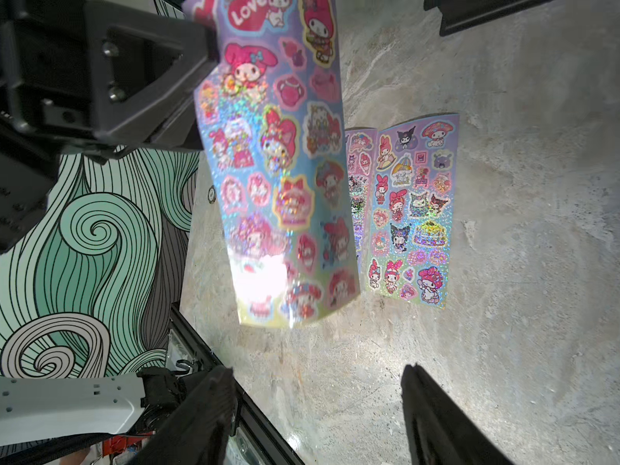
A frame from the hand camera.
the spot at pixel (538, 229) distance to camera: 19 cm
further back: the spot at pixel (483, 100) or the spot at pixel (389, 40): the spot at pixel (389, 40)
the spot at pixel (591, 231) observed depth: 17 cm
